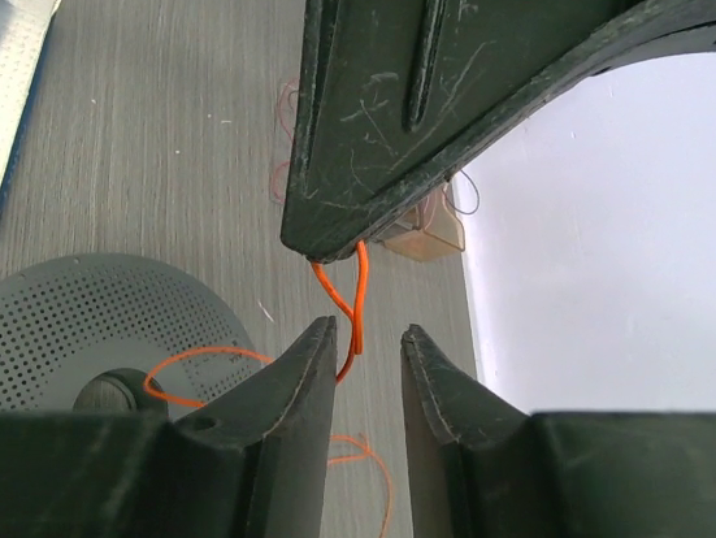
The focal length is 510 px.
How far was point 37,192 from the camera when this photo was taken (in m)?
0.363

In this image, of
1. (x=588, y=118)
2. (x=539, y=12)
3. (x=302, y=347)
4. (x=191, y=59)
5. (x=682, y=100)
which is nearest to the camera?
(x=539, y=12)

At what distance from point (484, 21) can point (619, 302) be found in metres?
0.575

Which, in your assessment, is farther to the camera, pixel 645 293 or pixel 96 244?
pixel 645 293

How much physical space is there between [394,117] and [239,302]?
1.219 ft

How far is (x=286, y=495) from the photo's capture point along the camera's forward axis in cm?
6.6

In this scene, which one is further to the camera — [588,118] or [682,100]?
[588,118]

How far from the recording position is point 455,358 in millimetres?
650

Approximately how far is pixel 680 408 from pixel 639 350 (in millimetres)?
72

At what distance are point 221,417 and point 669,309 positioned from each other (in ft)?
1.965

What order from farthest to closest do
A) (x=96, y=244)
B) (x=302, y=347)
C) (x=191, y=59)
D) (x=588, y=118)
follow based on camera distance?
(x=588, y=118)
(x=191, y=59)
(x=96, y=244)
(x=302, y=347)

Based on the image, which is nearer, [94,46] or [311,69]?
[311,69]

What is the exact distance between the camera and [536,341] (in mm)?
660

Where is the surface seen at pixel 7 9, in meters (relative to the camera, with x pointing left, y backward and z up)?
(0.236, -0.349, 0.175)

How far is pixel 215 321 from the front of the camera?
0.359m

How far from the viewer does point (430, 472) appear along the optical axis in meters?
0.065

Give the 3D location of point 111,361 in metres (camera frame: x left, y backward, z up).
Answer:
(0.147, -0.306, -0.055)

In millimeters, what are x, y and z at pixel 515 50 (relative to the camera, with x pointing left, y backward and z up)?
(-31, -98, 43)

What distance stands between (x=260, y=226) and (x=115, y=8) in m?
0.223

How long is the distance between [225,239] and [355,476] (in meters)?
0.257

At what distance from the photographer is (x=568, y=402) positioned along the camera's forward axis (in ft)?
2.023

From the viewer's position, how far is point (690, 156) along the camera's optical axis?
55.7 cm

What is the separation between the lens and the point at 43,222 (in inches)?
14.22
